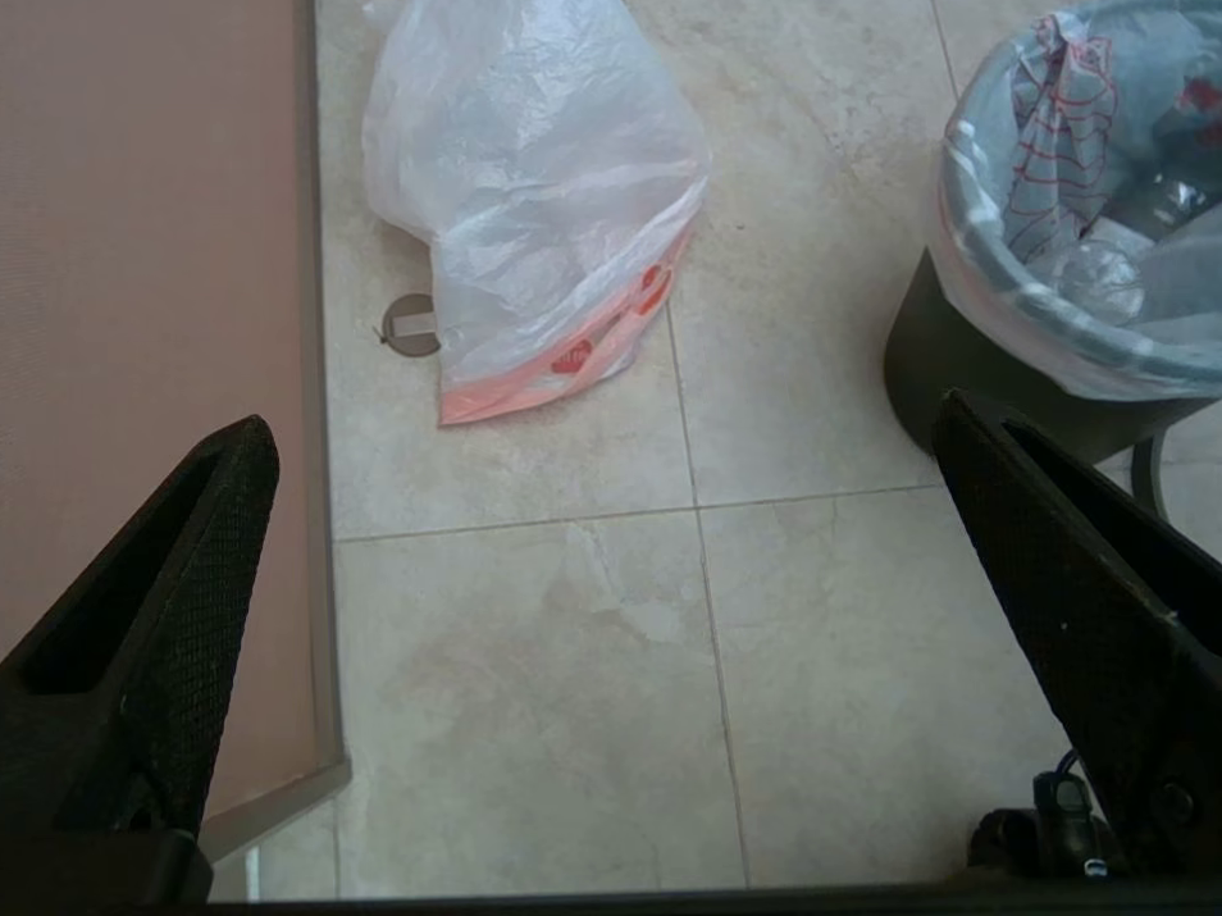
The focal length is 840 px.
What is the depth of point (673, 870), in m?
0.613
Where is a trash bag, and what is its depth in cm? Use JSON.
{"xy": [534, 151], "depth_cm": 62.0}
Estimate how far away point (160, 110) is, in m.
0.499
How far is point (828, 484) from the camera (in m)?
0.695
